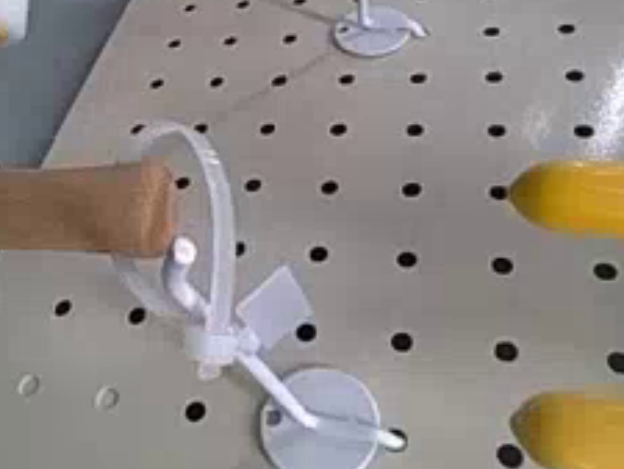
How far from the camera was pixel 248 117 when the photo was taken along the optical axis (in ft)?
0.81

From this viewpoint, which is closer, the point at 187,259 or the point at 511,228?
the point at 187,259

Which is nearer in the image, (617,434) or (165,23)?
(617,434)

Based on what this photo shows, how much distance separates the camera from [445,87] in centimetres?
24.2

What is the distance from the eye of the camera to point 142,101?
26.2 centimetres

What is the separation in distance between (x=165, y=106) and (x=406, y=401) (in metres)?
0.16

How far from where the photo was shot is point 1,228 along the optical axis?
10.7cm

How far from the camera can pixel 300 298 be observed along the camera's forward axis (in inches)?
4.81

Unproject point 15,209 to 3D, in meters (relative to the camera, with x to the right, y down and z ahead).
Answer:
(-0.055, -0.005, 0.106)

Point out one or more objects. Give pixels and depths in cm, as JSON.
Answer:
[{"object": "pale handle", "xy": [42, 212], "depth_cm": 10.6}]

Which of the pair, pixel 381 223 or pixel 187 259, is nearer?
pixel 187 259

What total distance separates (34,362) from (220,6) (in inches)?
7.65

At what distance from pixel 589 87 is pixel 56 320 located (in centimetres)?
21.2

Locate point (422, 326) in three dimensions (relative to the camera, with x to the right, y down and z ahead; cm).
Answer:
(3.2, 2.7, 18.6)

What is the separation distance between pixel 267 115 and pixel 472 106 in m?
0.08

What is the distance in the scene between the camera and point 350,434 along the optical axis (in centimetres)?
16.7

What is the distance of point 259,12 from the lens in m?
0.29

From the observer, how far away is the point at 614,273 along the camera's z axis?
19.0 cm
